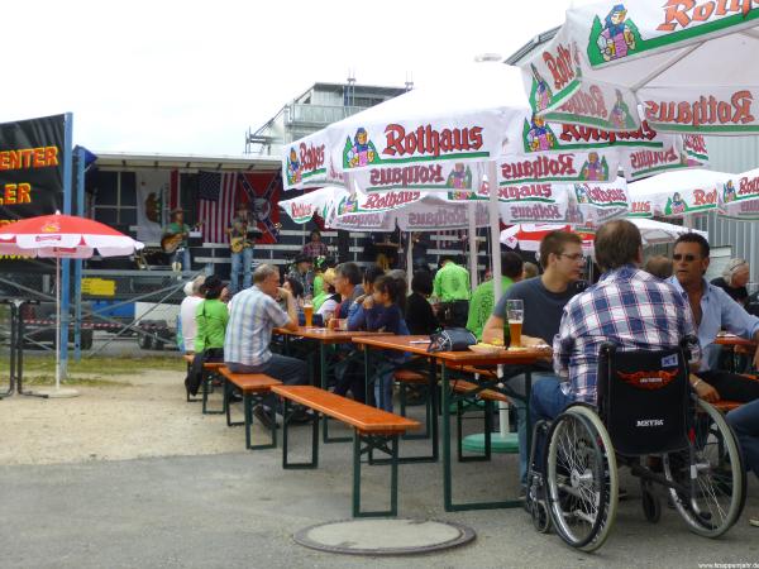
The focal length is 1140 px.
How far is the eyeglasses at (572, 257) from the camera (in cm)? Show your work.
Endpoints: (561, 255), (584, 258)
Real span ≈ 11.6 cm
Span in the image = √((584 - 561)² + (258 - 255)²) = 23 px
Depth = focal length × real span / span in the image = 1140 × 11.6 / 23 = 575.0 cm
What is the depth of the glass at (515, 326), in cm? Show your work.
Endpoints: (515, 299), (515, 347)
Real span ≈ 24.2 cm
Span in the image = 347 - 299 = 48 px
Depth = focal length × real span / span in the image = 1140 × 24.2 / 48 = 574.8 cm
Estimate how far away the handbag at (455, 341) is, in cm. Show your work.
Endpoints: (429, 340), (476, 340)
Real span ≈ 23.0 cm
Span in the image = 476 - 429 = 47 px
Depth = focal length × real span / span in the image = 1140 × 23.0 / 47 = 557.9 cm
